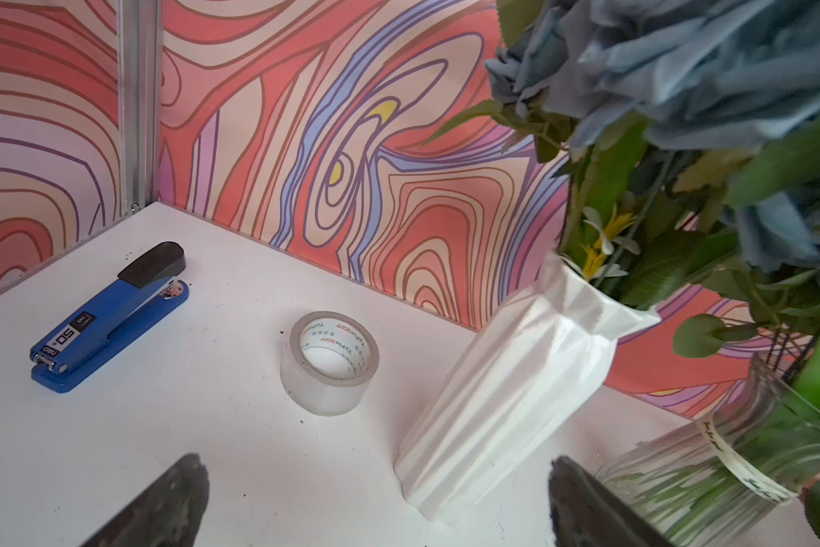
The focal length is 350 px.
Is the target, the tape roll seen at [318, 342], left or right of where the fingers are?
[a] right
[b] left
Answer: [b] left
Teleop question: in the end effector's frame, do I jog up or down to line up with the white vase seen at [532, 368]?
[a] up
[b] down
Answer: [b] down
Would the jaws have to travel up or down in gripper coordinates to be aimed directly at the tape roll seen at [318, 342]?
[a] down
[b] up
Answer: [a] down
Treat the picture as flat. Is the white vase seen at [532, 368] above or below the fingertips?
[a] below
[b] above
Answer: [b] above
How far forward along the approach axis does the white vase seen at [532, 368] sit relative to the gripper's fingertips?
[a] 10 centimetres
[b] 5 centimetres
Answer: [a] 10 centimetres
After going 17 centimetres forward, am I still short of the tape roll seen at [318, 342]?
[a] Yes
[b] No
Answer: [a] Yes
